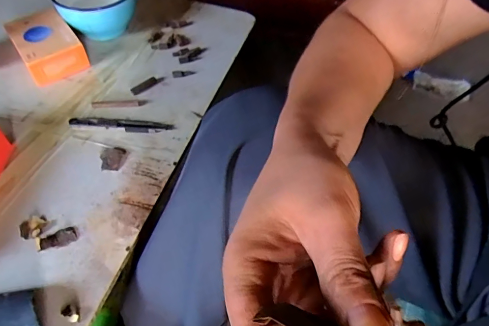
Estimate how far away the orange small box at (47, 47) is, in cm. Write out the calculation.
Edges: (32, 14), (65, 79)
Real size: about 12.2 cm
Size in pixels = sqrt((65 - 32)^2 + (79 - 14)^2) = 73 px
Focal length: about 380 px
Distance = focal length * real size / size in pixels = 380 * 12.2 / 73 = 63.5 cm
